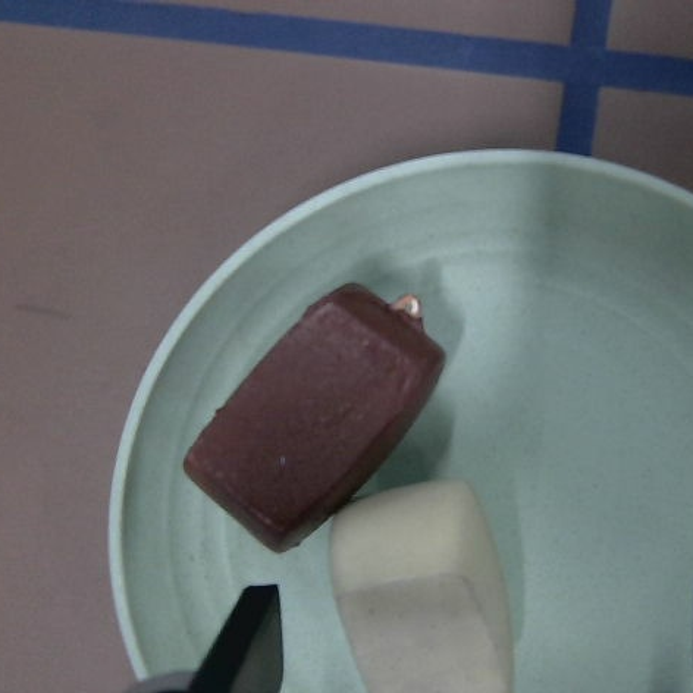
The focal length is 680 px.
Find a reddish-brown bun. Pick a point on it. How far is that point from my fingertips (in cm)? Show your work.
Where the fingertips would meet: at (483, 598), depth ~ 16.0 cm
Reddish-brown bun: at (317, 419), depth ~ 14.9 cm
Ahead = object depth - fingertip depth = 14.9 - 16.0 = -1.1 cm
Right of the fingertips ~ -3.7 cm
Down from the fingertips ~ -4.4 cm
Straight-line distance = sqrt(ahead**2 + right**2 + down**2) = sqrt((-1.1)**2 + (-3.7)**2 + (-4.4)**2) = 5.9 cm
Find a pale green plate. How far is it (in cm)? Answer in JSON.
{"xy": [646, 336], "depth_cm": 18.6}
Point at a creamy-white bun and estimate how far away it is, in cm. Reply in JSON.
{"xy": [420, 586], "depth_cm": 14.5}
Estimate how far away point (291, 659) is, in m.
0.20
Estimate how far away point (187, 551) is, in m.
0.19
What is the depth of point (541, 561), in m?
0.19
